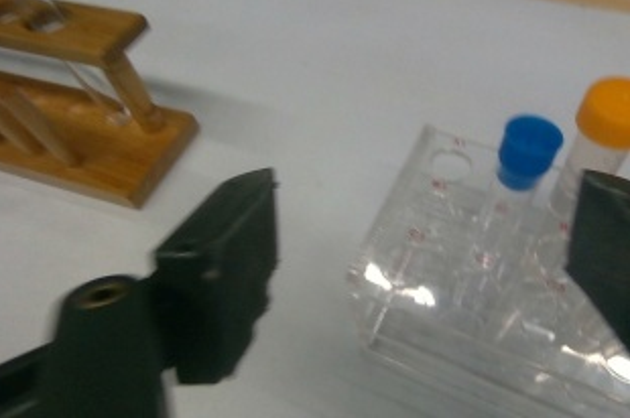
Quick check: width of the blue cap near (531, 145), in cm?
1.4 cm
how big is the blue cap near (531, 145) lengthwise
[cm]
2.2 cm
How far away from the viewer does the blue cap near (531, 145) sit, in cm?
12.2 cm
